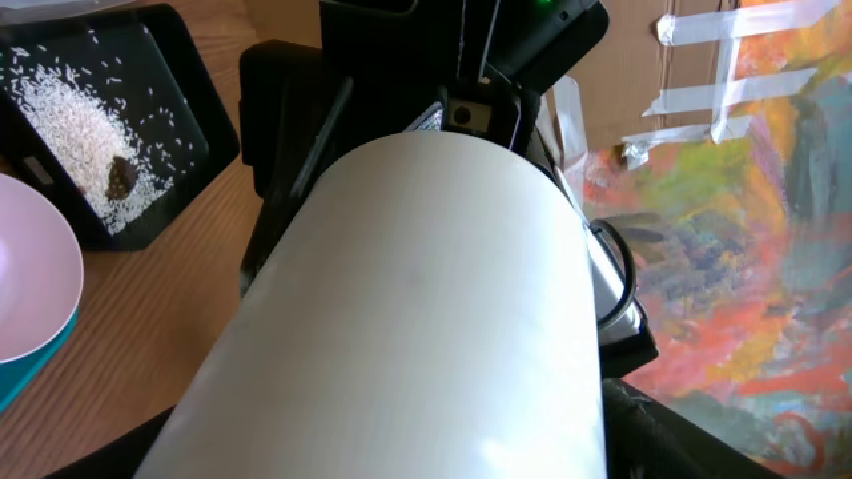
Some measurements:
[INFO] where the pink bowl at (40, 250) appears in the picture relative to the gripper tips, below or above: above
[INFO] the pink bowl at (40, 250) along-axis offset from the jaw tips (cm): 20.2
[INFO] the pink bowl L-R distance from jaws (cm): 27.8 to the left
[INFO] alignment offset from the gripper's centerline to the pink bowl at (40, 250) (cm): 27.8 to the left, 7.0 down
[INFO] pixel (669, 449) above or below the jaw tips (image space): below
